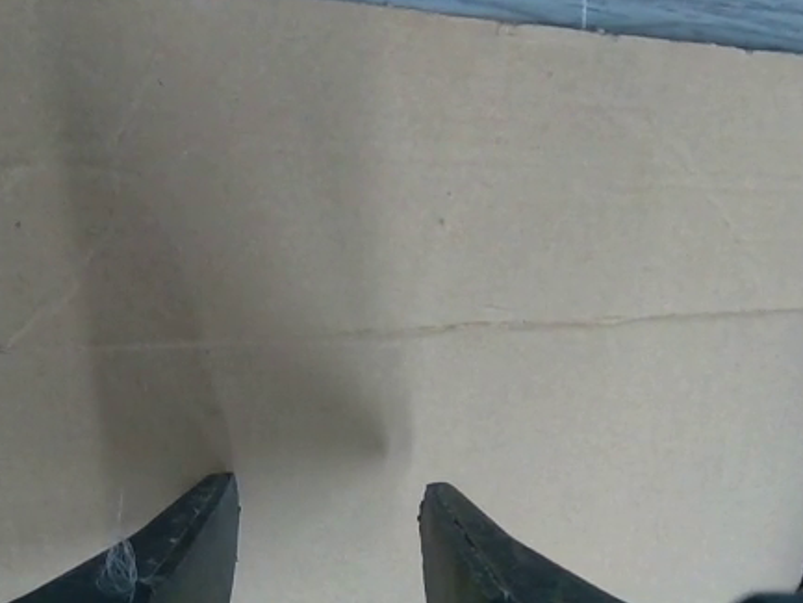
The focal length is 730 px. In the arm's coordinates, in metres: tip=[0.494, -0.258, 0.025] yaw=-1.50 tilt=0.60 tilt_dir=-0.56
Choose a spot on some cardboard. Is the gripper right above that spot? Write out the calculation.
Cardboard: pixel (344, 255)
Going straight down, the gripper lands at: (306, 467)
Gap right in the picture ≈ 0.007 m
Gap up in the picture ≈ 0.045 m
Picture right, in the arm's axes = (cos(yaw), sin(yaw)) = (cos(-1.50), sin(-1.50)) = (0.071, -0.997)
Picture up, in the arm's axes = (-sin(yaw), cos(yaw)) = (0.997, 0.071)
Move = gap right · picture right + gap up · picture up = 0.007 · (0.071, -0.997) + 0.045 · (0.997, 0.071) = (0.045, -0.004) m
New position = tip + move = (0.494, -0.258) + (0.045, -0.004) = (0.539, -0.262) m
Length of the move = √(0.045² + (-0.004)²) = 0.045 m
Lined up (within 0.02 m)? 0.045 ≥ 0.02, so no
